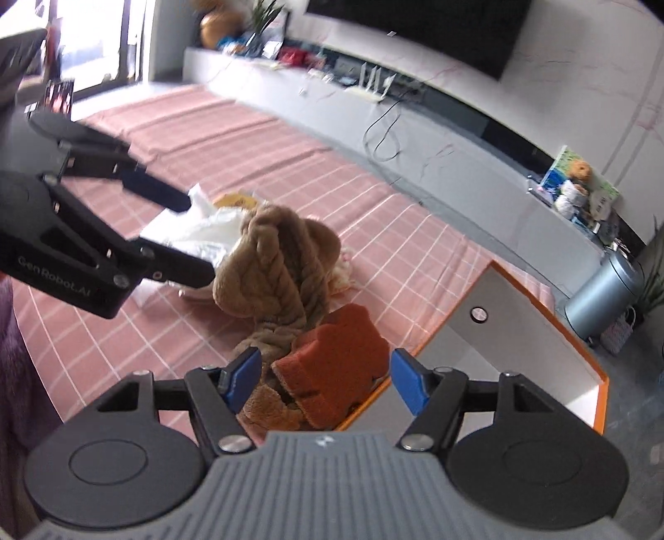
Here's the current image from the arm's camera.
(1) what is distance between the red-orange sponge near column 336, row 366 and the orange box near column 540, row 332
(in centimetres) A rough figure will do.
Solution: ~22 centimeters
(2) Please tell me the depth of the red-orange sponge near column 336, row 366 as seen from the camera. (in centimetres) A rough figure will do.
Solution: ~22 centimeters
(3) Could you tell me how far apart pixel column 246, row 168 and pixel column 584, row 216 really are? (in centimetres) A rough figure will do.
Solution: ~150 centimeters
